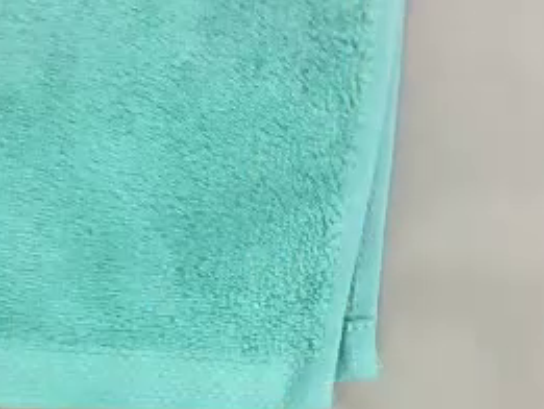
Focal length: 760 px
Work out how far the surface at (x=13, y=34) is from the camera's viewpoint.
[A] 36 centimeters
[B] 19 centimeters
B
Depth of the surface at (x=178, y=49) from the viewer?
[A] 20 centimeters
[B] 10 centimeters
A
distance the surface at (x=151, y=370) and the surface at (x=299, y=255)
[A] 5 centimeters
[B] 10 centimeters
A
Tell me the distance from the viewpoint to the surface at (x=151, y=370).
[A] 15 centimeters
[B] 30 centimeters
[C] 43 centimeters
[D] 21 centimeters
D
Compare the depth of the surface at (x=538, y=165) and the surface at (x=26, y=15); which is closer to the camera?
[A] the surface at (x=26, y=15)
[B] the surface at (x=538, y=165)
A
